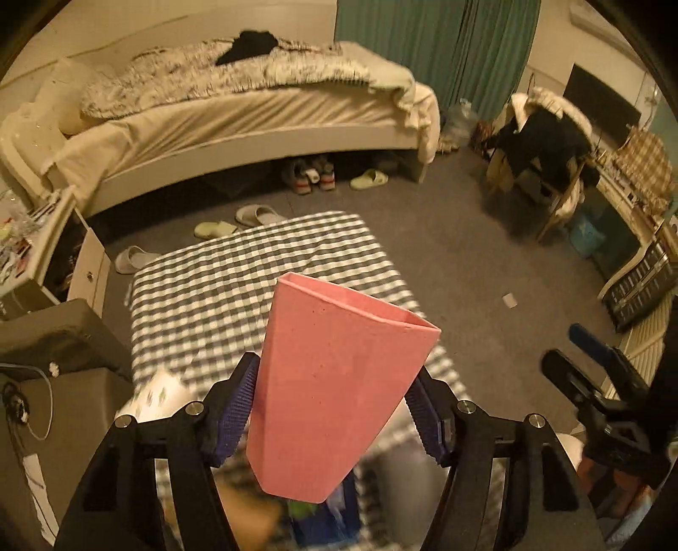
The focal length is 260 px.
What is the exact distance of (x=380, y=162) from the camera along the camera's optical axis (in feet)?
4.661

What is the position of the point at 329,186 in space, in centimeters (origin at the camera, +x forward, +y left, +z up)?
(129.2, -0.2, 53.9)

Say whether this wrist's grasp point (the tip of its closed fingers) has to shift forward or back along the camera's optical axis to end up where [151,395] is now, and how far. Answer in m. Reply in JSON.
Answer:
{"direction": "forward", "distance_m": 0.061}

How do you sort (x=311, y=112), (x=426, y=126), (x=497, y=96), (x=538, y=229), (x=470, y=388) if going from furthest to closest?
(x=497, y=96)
(x=538, y=229)
(x=426, y=126)
(x=311, y=112)
(x=470, y=388)

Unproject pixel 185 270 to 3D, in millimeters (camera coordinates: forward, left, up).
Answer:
(343, 212, 28)

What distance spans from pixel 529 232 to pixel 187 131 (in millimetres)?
2004

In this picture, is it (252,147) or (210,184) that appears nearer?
(252,147)

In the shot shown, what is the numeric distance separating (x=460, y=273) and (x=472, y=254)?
17.0cm

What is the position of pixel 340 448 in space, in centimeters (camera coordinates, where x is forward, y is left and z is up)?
(9.5, -0.4, -6.6)

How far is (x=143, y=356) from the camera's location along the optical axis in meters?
0.264

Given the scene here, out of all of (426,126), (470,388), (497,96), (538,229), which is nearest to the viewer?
(470,388)

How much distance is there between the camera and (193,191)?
48.77 inches

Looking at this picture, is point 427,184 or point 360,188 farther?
point 427,184

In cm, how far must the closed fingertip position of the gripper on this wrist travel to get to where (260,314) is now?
20.5

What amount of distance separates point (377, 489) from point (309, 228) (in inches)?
14.33

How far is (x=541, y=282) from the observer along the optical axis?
3.619 ft

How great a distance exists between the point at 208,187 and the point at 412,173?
4.001 feet

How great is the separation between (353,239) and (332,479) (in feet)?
1.136

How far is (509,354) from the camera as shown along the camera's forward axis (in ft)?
2.816

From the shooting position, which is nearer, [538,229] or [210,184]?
[210,184]

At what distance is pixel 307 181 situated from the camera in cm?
124.2

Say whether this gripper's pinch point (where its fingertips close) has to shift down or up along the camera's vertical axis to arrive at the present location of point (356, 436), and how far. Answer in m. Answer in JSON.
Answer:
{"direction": "down", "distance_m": 0.024}

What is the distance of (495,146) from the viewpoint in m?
1.221

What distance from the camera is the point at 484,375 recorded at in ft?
2.652

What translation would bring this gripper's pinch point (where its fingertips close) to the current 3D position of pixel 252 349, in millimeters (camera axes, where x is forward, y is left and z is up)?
(160, 90, -35)

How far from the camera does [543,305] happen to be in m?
1.017

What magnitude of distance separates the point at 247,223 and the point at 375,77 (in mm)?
885
